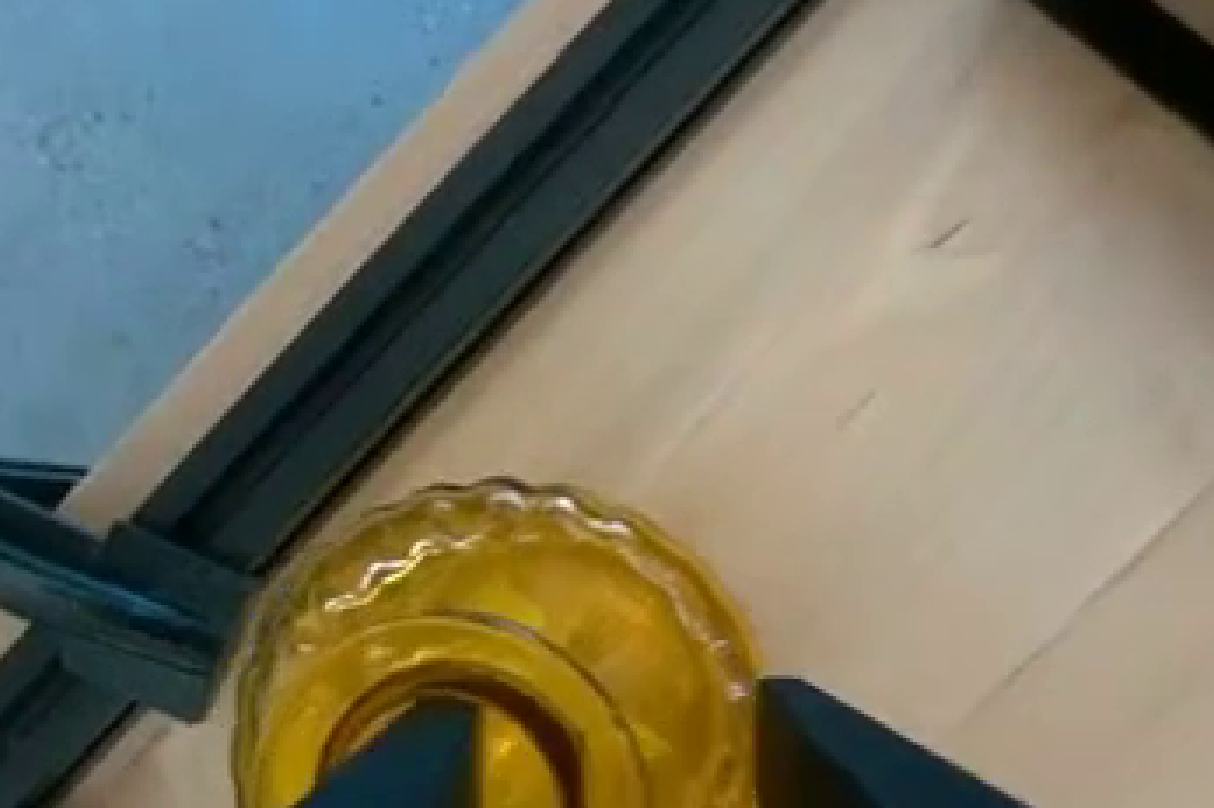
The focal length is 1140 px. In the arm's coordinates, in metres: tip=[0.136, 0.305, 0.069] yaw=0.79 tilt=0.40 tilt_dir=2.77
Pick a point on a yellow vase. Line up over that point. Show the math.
Yellow vase: at (502, 743)
Where the gripper would land: (615, 723)
Error right in the image ≈ -0.008 m
Error up in the image ≈ 0.000 m
Image right, in the arm's axes = (cos(yaw), sin(yaw)) = (cos(0.79), sin(0.79)) = (0.704, 0.710)
Image up, in the arm's axes = (-sin(yaw), cos(yaw)) = (-0.710, 0.704)
Move = error right × image right + error up × image up = -0.008 × (0.704, 0.710) + 0.000 × (-0.710, 0.704) = (-0.006, -0.006) m
Goal = tip + move = (0.136, 0.305) + (-0.006, -0.006) = (0.130, 0.299) m
Distance to move = √((-0.006)² + (-0.006)²) = 0.008 m
Lined up before the move (within 0.02 m)? 0.008 < 0.02, so yes
